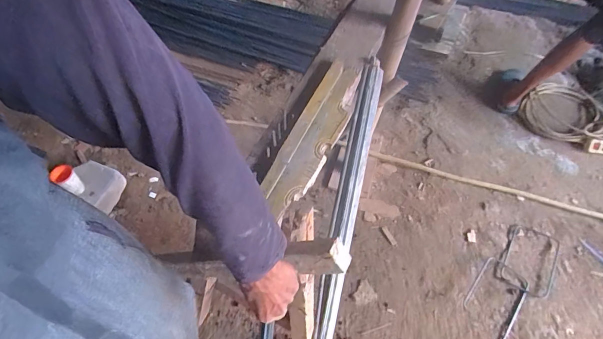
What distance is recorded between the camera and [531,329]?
127.0cm

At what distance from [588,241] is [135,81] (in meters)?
1.775

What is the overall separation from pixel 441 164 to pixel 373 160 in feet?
1.077

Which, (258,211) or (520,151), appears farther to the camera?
(520,151)

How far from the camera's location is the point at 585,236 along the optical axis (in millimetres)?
1475

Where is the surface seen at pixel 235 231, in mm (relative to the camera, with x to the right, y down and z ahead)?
(-74, 69, 414)

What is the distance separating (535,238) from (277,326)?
1.075 m

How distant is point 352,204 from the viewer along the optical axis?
93.4 centimetres

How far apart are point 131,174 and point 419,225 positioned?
1.293 metres

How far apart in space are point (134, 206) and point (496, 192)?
1595 mm

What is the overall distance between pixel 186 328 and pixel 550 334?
123.4 centimetres

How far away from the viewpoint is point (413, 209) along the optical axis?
159.6 cm

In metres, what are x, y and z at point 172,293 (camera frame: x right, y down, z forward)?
(-0.240, 0.231, 0.685)

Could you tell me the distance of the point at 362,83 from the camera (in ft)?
2.975

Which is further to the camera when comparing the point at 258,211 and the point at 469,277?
the point at 469,277

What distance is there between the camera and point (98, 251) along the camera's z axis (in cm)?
49.5

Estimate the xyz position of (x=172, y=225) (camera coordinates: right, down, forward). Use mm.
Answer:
(-583, 252, 1670)

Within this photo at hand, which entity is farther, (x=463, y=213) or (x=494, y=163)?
(x=494, y=163)

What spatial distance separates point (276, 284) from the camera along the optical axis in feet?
1.754

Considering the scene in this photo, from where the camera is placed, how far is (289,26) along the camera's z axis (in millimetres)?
2473

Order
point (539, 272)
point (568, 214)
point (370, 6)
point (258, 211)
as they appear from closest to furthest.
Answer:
point (258, 211) < point (370, 6) < point (539, 272) < point (568, 214)

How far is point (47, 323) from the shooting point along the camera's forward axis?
418 mm

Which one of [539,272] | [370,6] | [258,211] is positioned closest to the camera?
[258,211]
